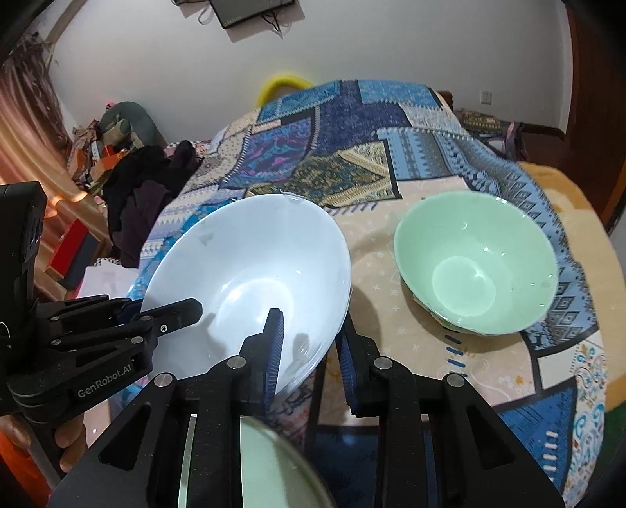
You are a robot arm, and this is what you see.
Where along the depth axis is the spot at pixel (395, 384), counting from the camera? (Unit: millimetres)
65 mm from the camera.
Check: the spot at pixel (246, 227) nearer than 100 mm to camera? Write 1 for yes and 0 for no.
0
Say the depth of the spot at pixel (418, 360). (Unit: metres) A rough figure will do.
It's 0.15 m away.
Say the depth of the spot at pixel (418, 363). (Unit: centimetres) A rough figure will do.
Close to 15 cm.
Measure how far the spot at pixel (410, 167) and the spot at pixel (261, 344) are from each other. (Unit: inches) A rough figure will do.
Best guess: 12 in.
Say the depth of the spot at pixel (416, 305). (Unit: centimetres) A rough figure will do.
Maybe 18 cm.
